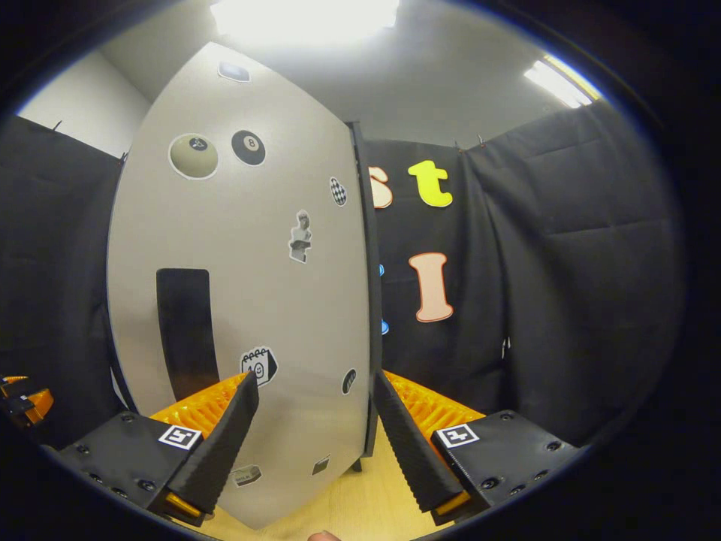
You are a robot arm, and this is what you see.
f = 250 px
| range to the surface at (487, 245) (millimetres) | 949 |
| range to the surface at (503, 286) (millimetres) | 891 |
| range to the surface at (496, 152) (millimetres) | 903 |
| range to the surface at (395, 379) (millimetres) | 131 |
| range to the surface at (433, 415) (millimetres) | 89 |
